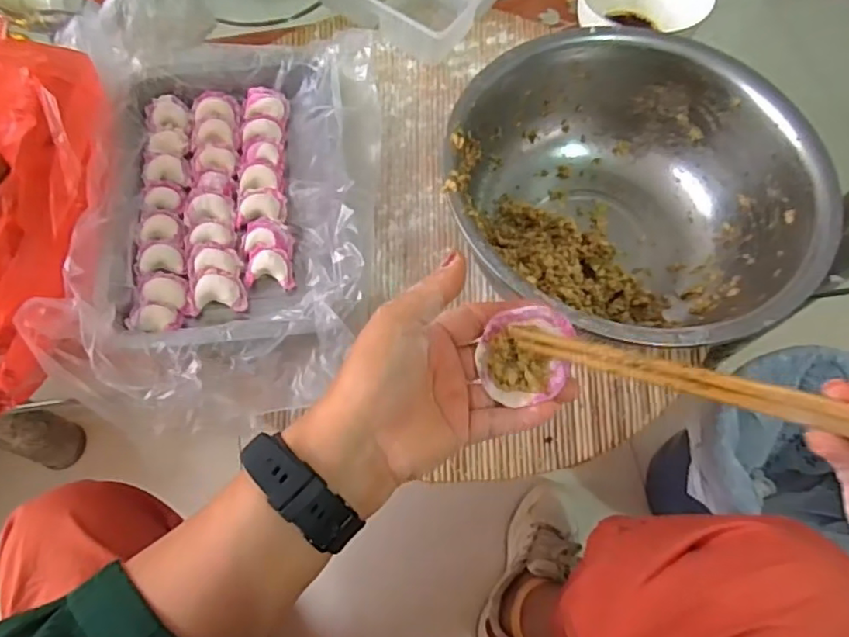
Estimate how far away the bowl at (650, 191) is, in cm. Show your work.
Edge pixels: (449, 188), (842, 191)
Actual size ~ 32.7 cm
Size in pixels = sqrt((842 - 449)**2 + (191 - 188)**2) = 393 px
Focal length ~ 600 px
Depth = focal length * actual size / size in pixels = 600 * 32.7 / 393 = 49.9 cm
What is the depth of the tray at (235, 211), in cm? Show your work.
Edge pixels: (233, 47), (233, 343)
Actual size ~ 26.9 cm
Size in pixels = 343 - 47 = 296 px
Depth = focal length * actual size / size in pixels = 600 * 26.9 / 296 = 54.5 cm
